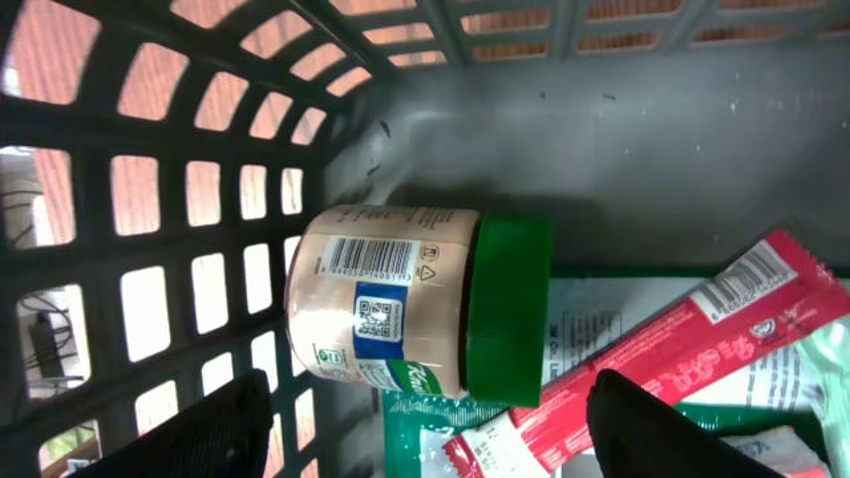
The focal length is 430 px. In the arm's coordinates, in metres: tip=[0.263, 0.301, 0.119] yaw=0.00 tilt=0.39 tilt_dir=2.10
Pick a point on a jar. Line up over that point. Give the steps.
Jar: pixel (417, 284)
Going straight down, the gripper lands at: (447, 341)
Error right in the picture ≈ -0.009 m
Error up in the picture ≈ 0.016 m
Picture right, in the arm's axes = (cos(yaw), sin(yaw)) = (cos(0.00), sin(0.00)) = (1.000, 0.000)
Picture up, in the arm's axes = (-sin(yaw), cos(yaw)) = (0.000, 1.000)
Move = error right × picture right + error up × picture up = -0.009 × (1.000, 0.000) + 0.016 × (0.000, 1.000) = (-0.009, 0.016) m
New position = tip + move = (0.263, 0.301) + (-0.009, 0.016) = (0.254, 0.317) m
Distance to move = √((-0.009)² + 0.016²) = 0.018 m
Lined up before moving (within 0.02 m)? 0.018 < 0.02, so yes
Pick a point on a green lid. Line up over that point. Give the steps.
Green lid: pixel (509, 292)
Going straight down, the gripper lands at: (447, 341)
Error right in the picture ≈ 0.017 m
Error up in the picture ≈ 0.015 m
Picture right, in the arm's axes = (cos(yaw), sin(yaw)) = (cos(0.00), sin(0.00)) = (1.000, 0.000)
Picture up, in the arm's axes = (-sin(yaw), cos(yaw)) = (0.000, 1.000)
Move = error right × picture right + error up × picture up = 0.017 × (1.000, 0.000) + 0.015 × (0.000, 1.000) = (0.017, 0.015) m
New position = tip + move = (0.263, 0.301) + (0.017, 0.015) = (0.280, 0.316) m
Distance to move = √(0.017² + 0.015²) = 0.023 m
Lined up before moving (within 0.02 m)? 0.023 ≥ 0.02, so no
